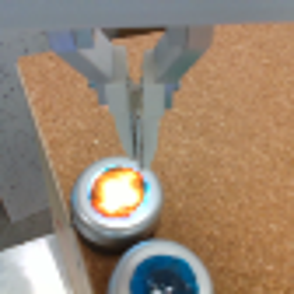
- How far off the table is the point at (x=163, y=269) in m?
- 0.044 m
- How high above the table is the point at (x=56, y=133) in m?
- 0.000 m
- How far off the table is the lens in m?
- 0.276 m
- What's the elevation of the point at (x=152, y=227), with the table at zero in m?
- 0.023 m
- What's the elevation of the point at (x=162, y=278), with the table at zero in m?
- 0.045 m
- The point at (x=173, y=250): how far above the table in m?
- 0.037 m
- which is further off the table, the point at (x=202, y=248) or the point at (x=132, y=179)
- the point at (x=132, y=179)
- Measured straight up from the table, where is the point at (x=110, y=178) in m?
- 0.042 m
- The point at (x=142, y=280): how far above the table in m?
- 0.043 m
